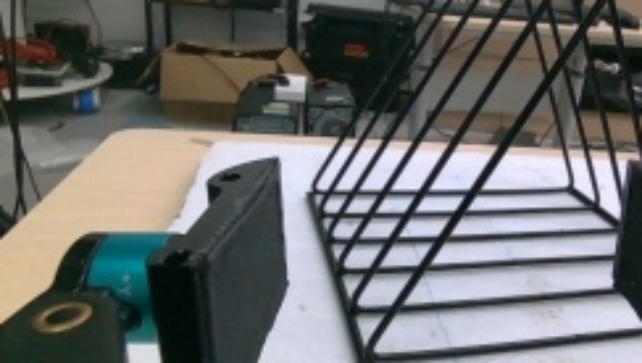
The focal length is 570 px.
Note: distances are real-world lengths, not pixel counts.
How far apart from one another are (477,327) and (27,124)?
99.85 inches

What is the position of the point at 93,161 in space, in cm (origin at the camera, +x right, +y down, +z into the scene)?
(-17.1, -1.5, 46.2)

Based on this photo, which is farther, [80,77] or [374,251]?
[80,77]

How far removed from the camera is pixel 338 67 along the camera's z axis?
2864 millimetres

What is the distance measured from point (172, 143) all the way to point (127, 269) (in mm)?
437

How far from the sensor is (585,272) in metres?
0.293

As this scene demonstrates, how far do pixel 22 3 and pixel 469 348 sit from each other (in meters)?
3.162

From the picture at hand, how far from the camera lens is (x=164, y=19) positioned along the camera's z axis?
10.280 feet

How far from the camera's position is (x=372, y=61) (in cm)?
278.3

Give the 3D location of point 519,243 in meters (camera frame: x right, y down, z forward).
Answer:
(0.116, 0.036, 0.321)

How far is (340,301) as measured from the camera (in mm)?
266

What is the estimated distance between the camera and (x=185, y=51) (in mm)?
2698

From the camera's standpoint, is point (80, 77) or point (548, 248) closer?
point (548, 248)

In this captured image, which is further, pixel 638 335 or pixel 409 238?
pixel 409 238

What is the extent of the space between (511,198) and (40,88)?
8.060ft

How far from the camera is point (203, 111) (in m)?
2.609

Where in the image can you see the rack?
[511, 122]

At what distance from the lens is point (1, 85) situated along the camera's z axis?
240.8 centimetres
